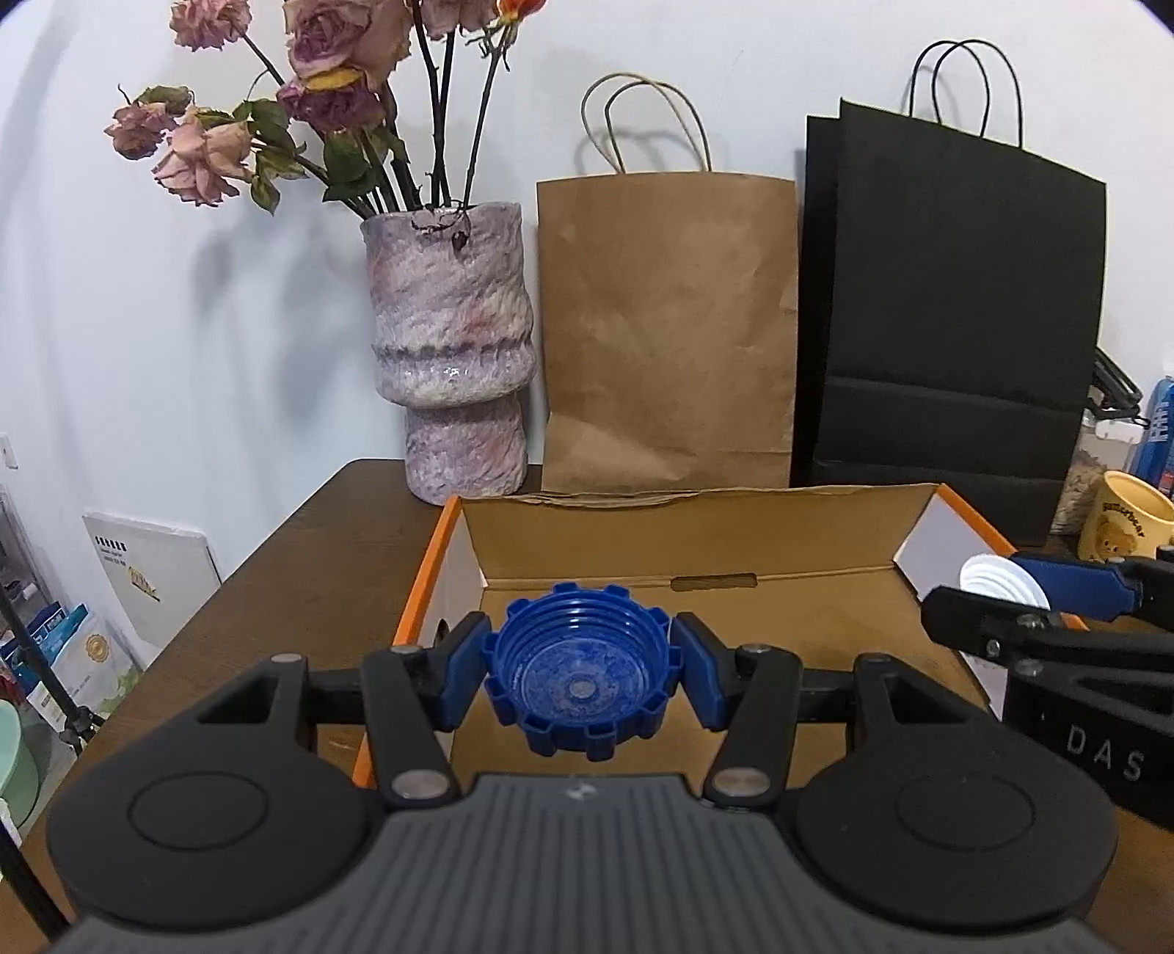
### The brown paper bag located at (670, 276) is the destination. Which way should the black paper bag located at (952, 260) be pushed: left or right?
left

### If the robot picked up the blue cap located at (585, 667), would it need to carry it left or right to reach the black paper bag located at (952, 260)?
right

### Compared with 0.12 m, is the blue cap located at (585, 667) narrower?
yes

